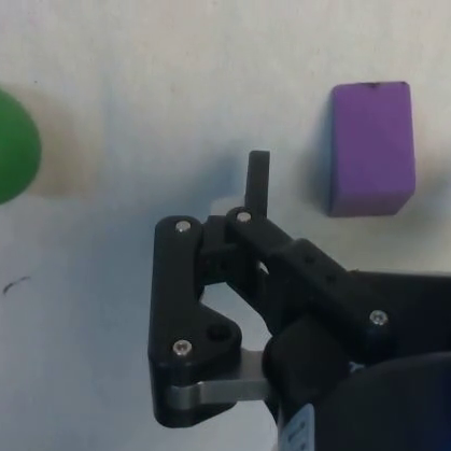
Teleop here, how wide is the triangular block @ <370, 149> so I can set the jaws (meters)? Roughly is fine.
0.03 m
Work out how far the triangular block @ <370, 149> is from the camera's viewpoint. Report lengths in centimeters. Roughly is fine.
24 cm
